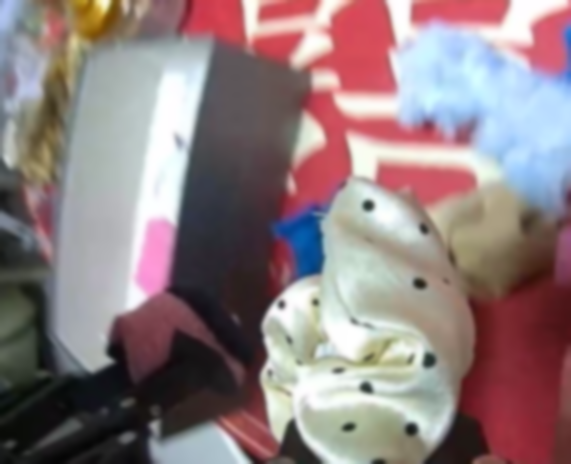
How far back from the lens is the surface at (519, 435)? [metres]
0.246 metres
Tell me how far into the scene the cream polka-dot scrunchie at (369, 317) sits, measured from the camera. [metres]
0.091 metres
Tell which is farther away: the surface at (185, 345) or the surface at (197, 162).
the surface at (197, 162)
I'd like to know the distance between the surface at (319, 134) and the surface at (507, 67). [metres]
0.152 metres
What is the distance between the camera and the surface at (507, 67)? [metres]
0.217 metres
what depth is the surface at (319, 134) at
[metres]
0.341 metres
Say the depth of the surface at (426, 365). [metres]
0.086 metres
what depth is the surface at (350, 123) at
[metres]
0.325 metres
